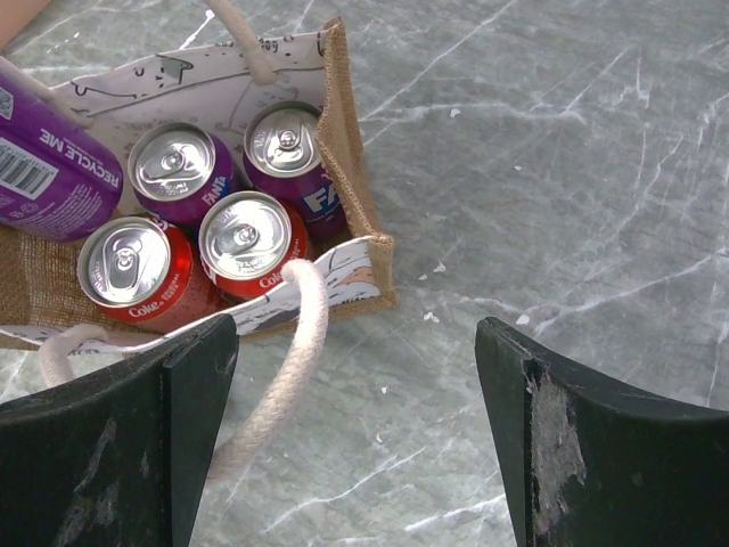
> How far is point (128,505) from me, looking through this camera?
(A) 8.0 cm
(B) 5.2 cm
(A)
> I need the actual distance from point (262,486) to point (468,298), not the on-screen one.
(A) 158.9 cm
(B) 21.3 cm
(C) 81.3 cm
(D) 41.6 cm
(B)
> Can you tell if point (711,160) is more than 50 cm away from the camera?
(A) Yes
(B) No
(B)
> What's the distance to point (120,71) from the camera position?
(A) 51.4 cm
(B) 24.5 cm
(B)
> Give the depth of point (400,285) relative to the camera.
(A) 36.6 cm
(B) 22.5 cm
(A)
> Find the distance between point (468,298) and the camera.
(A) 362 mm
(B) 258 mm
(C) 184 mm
(A)
